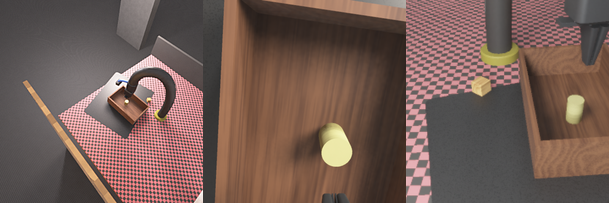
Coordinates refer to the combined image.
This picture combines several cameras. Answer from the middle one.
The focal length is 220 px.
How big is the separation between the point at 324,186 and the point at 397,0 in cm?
20.0

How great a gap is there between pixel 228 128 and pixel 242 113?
0.034 m

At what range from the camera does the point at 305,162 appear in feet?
0.760

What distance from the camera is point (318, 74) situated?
0.210 meters

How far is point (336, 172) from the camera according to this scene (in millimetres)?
234

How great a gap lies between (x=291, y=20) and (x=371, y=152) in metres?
0.156

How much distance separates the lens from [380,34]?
0.663ft

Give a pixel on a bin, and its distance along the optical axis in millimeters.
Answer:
(347,83), 213 millimeters

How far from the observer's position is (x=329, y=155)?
186 mm

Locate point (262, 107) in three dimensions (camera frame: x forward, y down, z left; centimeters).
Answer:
(21.8, 0.6, 4.1)

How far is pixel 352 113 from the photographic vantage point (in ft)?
0.720

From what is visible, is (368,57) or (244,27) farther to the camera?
(368,57)

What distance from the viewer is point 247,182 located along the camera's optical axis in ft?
0.778

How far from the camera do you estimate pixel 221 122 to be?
15.7cm

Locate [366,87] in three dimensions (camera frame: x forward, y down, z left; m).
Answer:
(0.213, -0.014, -0.061)

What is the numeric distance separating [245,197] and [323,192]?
0.086m

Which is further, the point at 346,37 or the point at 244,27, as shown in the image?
the point at 346,37

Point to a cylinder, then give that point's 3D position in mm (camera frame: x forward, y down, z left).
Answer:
(334, 145), at (184, 37, -26)
